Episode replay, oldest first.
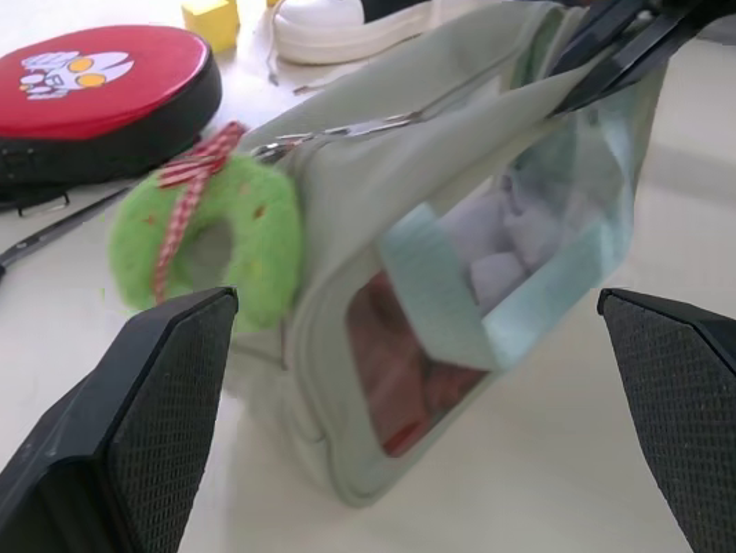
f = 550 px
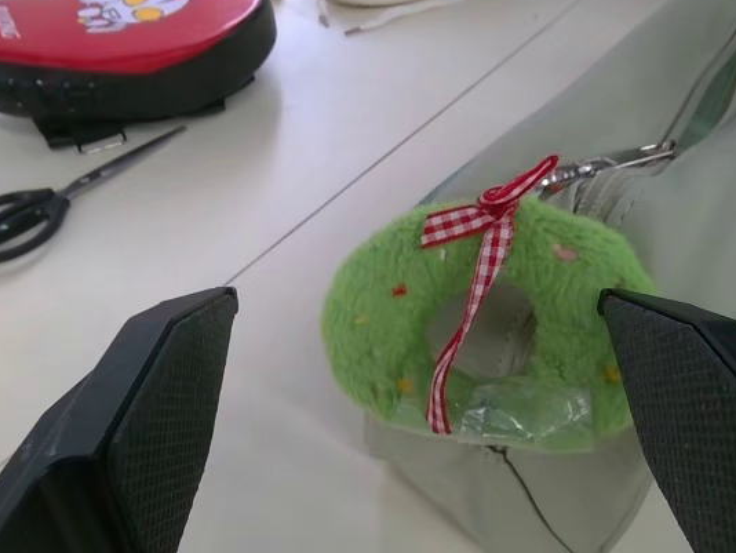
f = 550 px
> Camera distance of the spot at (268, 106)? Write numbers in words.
Forty-five centimetres
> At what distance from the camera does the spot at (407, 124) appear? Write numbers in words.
Forty-two centimetres
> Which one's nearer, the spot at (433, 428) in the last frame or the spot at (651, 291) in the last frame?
The spot at (651, 291) in the last frame
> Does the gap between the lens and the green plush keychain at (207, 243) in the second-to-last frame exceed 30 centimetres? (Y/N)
N
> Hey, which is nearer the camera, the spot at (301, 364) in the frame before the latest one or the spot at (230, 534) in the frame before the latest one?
The spot at (301, 364) in the frame before the latest one
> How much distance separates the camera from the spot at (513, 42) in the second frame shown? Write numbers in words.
Fifty-one centimetres
